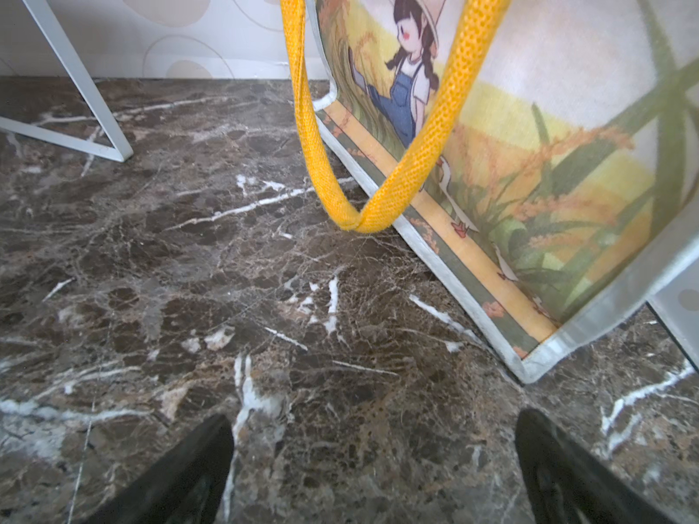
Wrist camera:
The image puts the spot at column 544, row 37 at a depth of four inches.
Looking at the spot at column 96, row 210 and the spot at column 638, row 38, the one further back is the spot at column 96, row 210.
Looking at the spot at column 558, row 214 and the spot at column 480, row 472, the camera sits closer to the spot at column 558, row 214.
Looking through the camera, the spot at column 510, row 190 is about five inches away.
A straight line from the spot at column 96, row 210 to the spot at column 558, row 214 would be twelve inches long.
The vector from the spot at column 544, row 37 to the spot at column 638, row 38 has a length of one inch.
The distance from the camera to the spot at column 659, row 370 is seven inches.
